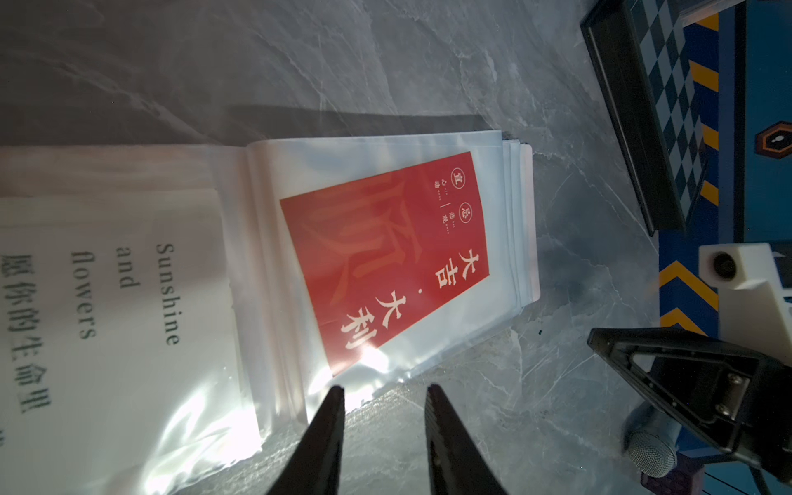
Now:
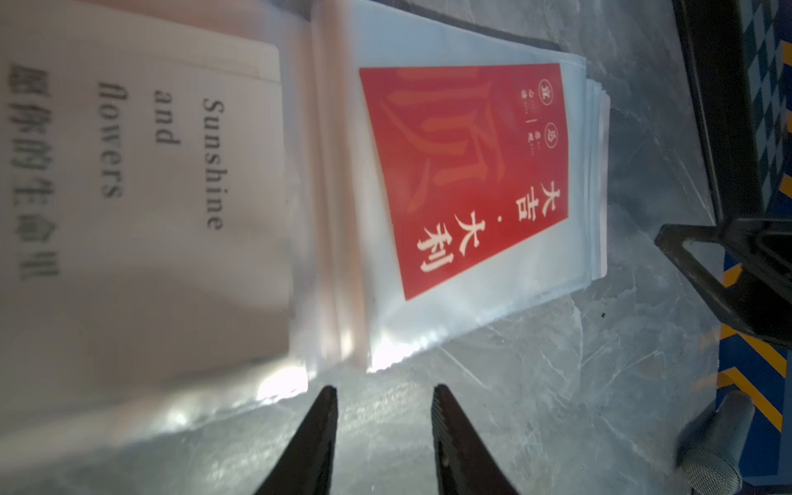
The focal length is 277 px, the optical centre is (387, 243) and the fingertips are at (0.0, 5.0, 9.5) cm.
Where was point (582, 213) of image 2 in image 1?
[507, 257]
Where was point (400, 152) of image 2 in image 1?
[320, 258]
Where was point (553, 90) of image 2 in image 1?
[465, 174]
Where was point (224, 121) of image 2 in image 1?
[175, 258]
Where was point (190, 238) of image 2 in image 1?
[153, 355]
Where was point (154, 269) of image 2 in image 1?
[126, 384]
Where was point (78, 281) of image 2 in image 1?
[66, 406]
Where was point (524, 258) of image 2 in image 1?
[450, 313]
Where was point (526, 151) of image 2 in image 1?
[442, 230]
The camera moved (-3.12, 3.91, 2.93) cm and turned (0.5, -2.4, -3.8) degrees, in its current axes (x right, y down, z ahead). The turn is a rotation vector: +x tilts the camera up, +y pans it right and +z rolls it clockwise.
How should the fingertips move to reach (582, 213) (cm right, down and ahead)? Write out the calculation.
Match in image 1: (507, 257)
Lens distortion: small
Without the rotation = (507, 257) rotated by (-0.5, 2.4, 3.8) degrees = (520, 268)
Shift in x = 520 - 582 = -62 px
Pixels from centre = 520 - 387 = 133 px
Depth = (focal length * move right - pixels from centre * move ahead) / shift = (277 * (-3.12) - 133 * 2.93) / (-62) = (-864.24 - 389.69) / (-62) = -1253.93 / (-62) = 20.2 cm
Right of the camera: about 14.2 cm
Down from the camera: about -2.0 cm
From the fingertips = (right, down, depth) - fingertips = (14.2, -2.0, 20.2) - (0.0, 5.0, 9.5) = (14.2, -7.0, 10.7) cm
Between the fingers? no
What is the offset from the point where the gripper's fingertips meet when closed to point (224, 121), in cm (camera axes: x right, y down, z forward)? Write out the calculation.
Match in image 1: (175, 258)
Lens distortion: small
Without the rotation = (175, 258) rotated by (-0.5, 2.4, 3.8) degrees = (192, 247)
Shift in y = 247 - 121 = 126 px
Pixels from centre = 247 - 243 = 4 px
Depth = (focal length * move down - pixels from centre * move ahead) / shift = (277 * 3.91 - 4 * 2.93) / 126 = (1083.07 - 11.72) / 126 = 1071.35 / 126 = 8.5 cm
Right of the camera: about -5.0 cm
Down from the camera: about -3.5 cm
From the fingertips = (right, down, depth) - fingertips = (-5.0, -3.5, 8.5) - (0.0, 5.0, 9.5) = (-5.0, -8.5, -1.0) cm
Between the fingers? no
